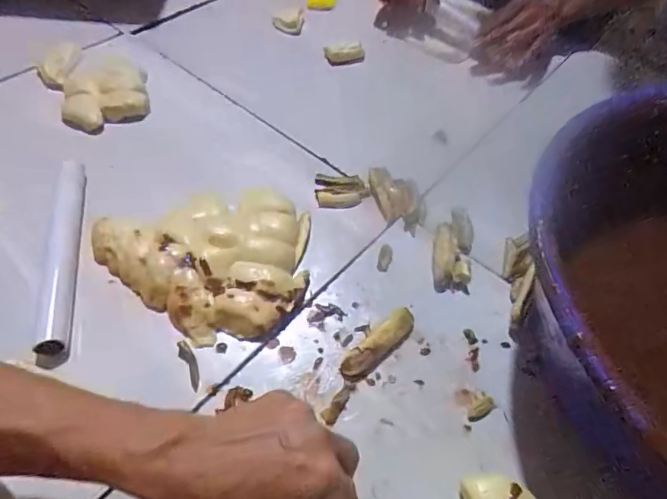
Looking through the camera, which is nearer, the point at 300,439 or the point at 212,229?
the point at 300,439

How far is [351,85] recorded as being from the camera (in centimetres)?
81.2

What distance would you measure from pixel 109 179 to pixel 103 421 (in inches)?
13.86

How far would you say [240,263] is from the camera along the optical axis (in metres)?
0.446

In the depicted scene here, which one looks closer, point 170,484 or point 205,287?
point 170,484

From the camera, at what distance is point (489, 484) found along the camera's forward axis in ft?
1.149

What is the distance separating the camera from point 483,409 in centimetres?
40.2

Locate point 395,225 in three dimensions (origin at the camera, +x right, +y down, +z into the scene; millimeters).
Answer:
(68, -26, 514)

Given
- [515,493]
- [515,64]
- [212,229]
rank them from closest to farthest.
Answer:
[515,493] < [212,229] < [515,64]

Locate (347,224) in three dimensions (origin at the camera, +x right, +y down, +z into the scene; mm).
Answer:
(16, -28, 518)

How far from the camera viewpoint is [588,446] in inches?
15.21

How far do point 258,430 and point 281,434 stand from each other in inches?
0.56

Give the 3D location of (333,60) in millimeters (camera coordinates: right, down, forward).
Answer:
(1, -289, 714)

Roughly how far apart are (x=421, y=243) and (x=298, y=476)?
285mm

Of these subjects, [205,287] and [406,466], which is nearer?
[406,466]

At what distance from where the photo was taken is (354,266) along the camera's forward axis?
48.2cm

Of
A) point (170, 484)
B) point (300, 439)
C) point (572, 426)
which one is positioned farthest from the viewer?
point (572, 426)

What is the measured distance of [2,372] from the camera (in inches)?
10.64

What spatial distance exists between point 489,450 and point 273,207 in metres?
0.303

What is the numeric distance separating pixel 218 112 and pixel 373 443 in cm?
45.3

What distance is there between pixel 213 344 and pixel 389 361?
158 millimetres

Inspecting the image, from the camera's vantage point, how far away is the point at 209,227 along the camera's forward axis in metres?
0.469

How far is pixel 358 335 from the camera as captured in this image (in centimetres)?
43.3
